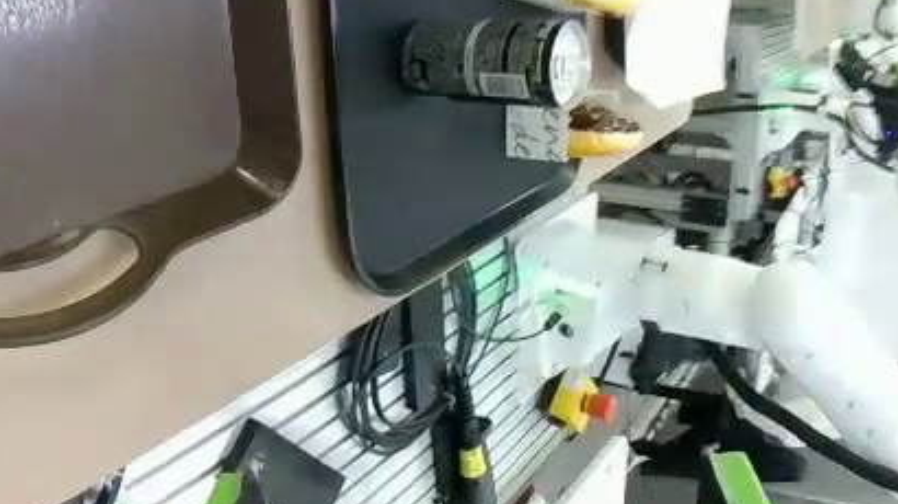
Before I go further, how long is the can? 11.9 centimetres
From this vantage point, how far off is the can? 46.0 centimetres
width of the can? 5.1 centimetres
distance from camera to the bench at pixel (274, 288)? 44.3 centimetres
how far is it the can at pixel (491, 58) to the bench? 18.3 centimetres
